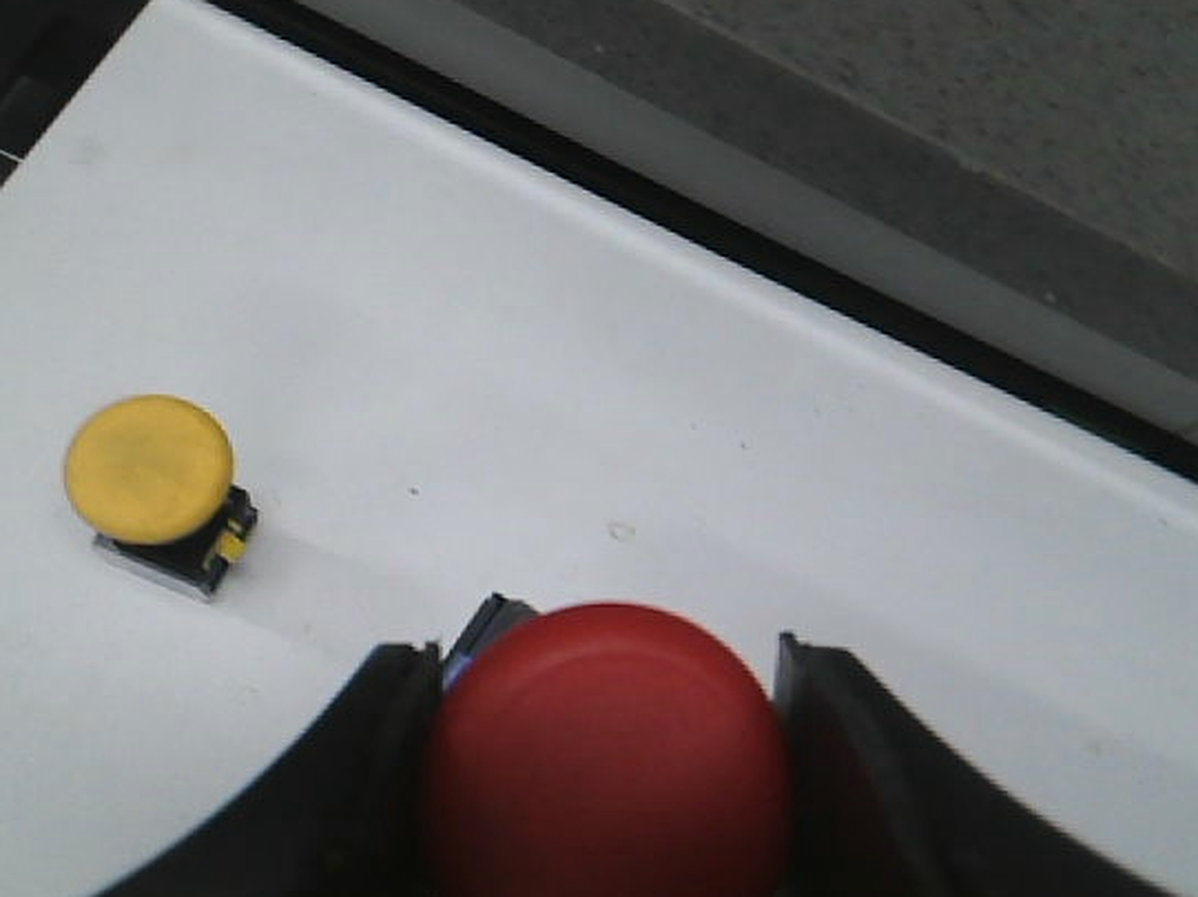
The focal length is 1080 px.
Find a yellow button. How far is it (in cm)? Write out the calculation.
Position in the image: (149, 464)
Opposite edges: (148, 395), (148, 543)
Apparent size = 543 - 395 = 148 px
Real size ≈ 3.7 cm
Distance from the camera = focal length × real size / apparent size = 1080 × 3.7 / 148 = 27.0 cm
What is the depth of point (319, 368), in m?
0.357
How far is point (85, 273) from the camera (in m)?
0.349
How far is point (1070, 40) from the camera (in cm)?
34.6
